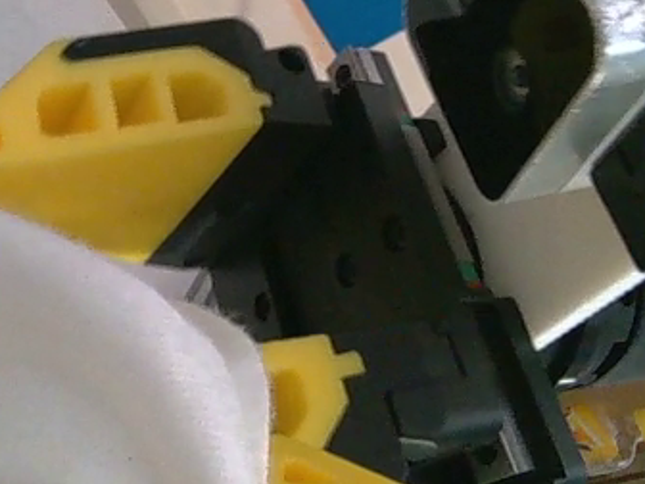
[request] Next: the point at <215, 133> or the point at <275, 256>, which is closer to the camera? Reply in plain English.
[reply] The nearer one is the point at <215, 133>.
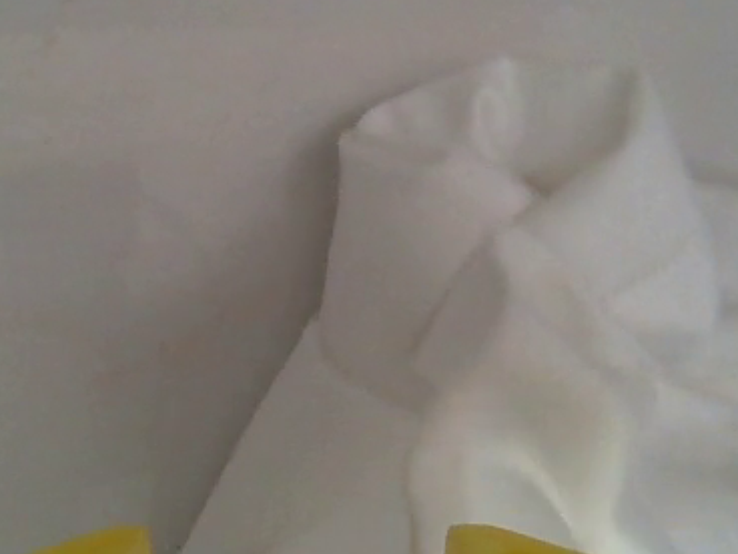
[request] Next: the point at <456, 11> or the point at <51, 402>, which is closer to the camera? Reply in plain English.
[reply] The nearer one is the point at <51, 402>.
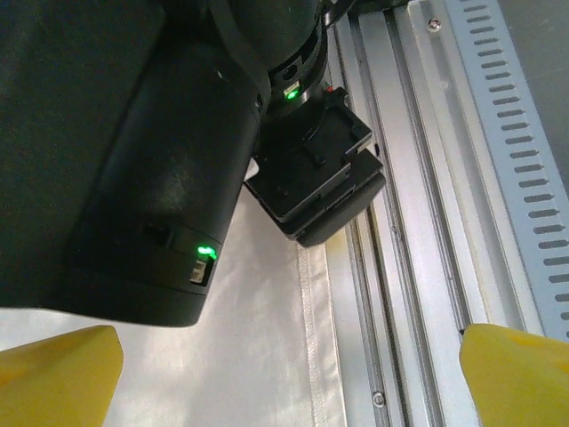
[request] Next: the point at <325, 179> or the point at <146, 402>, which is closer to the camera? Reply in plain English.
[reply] The nearer one is the point at <325, 179>.
